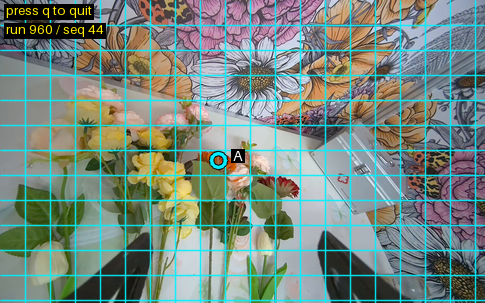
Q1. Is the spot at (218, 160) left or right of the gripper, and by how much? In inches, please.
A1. left by 1.5

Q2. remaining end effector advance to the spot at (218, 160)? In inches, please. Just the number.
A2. 9.2

